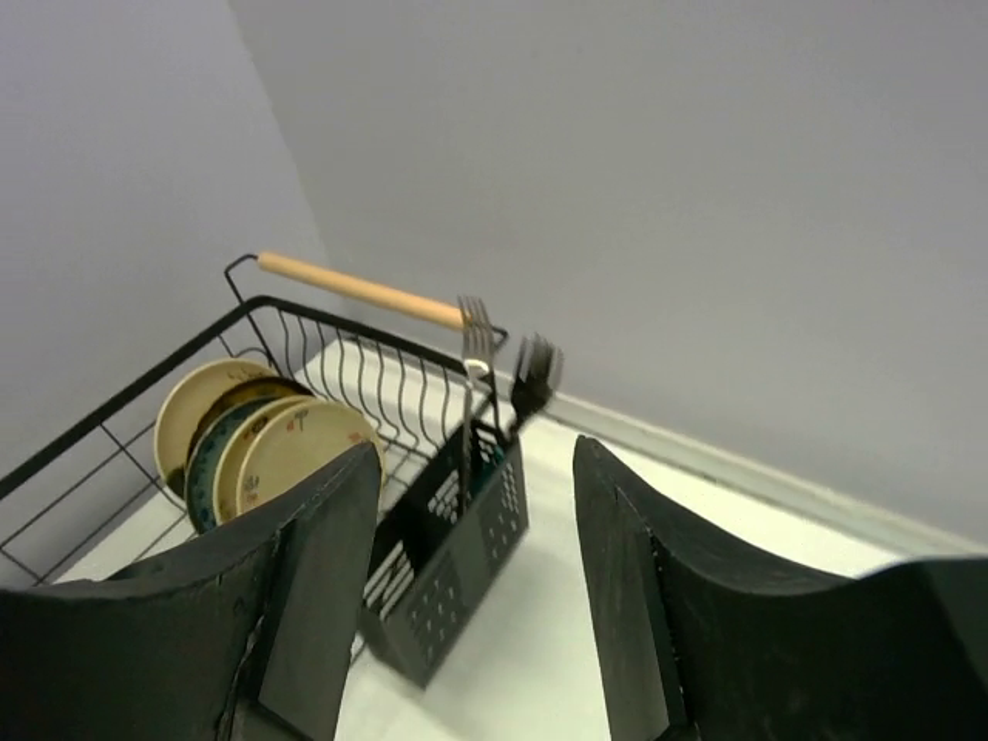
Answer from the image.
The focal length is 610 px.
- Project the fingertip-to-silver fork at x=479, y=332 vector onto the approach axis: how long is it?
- ~223 millimetres.
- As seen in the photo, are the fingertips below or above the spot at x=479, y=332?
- Below.
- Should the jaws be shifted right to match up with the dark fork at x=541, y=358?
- Yes.
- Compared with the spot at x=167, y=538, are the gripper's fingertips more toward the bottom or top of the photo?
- Top.
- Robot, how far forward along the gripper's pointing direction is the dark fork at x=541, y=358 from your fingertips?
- ~176 millimetres.
